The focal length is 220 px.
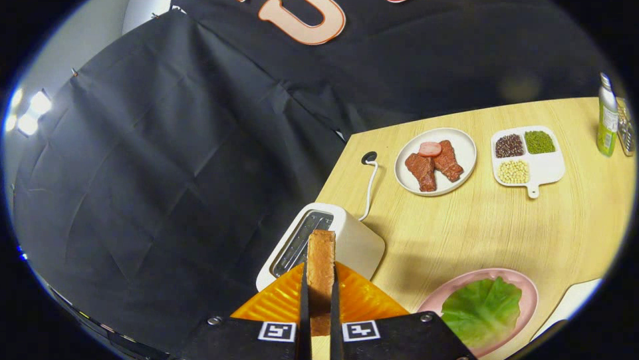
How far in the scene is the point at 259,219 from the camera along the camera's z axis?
3.103ft

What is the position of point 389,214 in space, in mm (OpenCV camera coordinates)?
(156, 89, 465)

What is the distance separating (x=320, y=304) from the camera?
4.15 inches

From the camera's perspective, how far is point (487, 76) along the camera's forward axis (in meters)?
0.397

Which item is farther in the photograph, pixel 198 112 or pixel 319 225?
pixel 198 112

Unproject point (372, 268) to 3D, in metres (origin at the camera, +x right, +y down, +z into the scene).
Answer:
(0.099, 0.190, 0.369)

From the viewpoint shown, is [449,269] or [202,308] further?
[202,308]

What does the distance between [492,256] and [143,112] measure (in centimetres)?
118.9

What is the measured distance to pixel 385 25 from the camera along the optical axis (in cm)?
43.8

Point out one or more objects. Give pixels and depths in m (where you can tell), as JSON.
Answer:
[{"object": "toasted bread slice", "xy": [321, 263], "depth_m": 0.127}, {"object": "green bottle", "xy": [606, 117]}, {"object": "white toaster", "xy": [354, 240], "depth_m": 0.332}, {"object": "pink plate", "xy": [524, 290]}, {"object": "white board", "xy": [574, 300]}, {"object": "white plate", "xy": [466, 152], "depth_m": 0.399}]

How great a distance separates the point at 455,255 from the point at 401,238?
0.403 feet

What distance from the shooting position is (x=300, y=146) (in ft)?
3.315

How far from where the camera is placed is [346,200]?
0.598 metres

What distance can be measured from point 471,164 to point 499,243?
200mm

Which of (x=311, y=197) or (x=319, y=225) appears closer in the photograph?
(x=319, y=225)

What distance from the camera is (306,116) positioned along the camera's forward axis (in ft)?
3.258

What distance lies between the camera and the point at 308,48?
66.8 centimetres

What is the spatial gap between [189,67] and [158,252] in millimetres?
941
